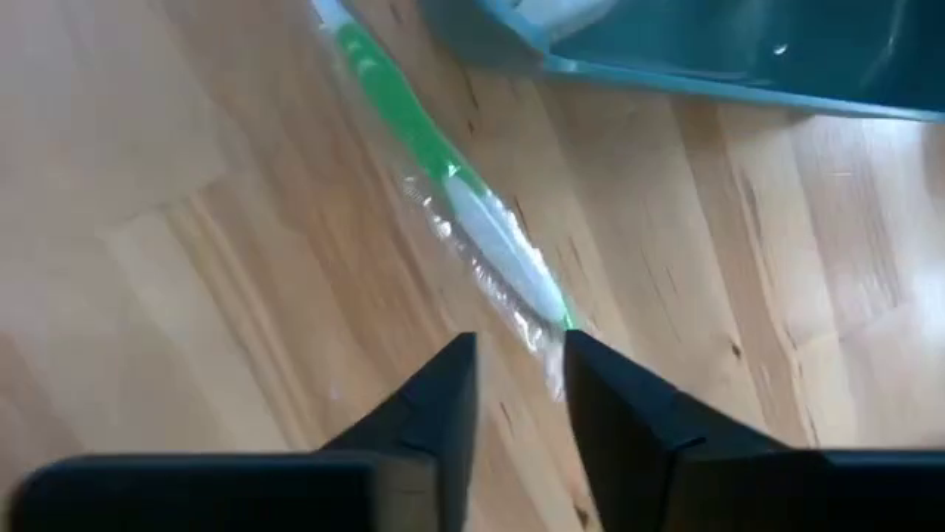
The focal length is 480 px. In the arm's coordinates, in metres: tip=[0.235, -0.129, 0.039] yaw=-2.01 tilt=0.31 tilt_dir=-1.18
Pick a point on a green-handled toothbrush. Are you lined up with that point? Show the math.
Green-handled toothbrush: at (493, 231)
Spot straight below the gripper: (480, 300)
Error right in the image ~ 0.004 m
Error up in the image ~ 0.023 m
Image right, in the arm's axes = (cos(yaw), sin(yaw)) = (cos(-2.01), sin(-2.01)) = (-0.425, -0.905)
Image up, in the arm's axes = (-sin(yaw), cos(yaw)) = (0.905, -0.425)
Move = error right * image right + error up * image up = 0.004 * (-0.425, -0.905) + 0.023 * (0.905, -0.425) = (0.019, -0.013) m
New position = tip + move = (0.235, -0.129) + (0.019, -0.013) = (0.254, -0.142) m
Distance to move = sqrt(0.019**2 + (-0.013)**2) = 0.023 m
Lined up (within 0.02 m)? 0.023 >= 0.02, so no
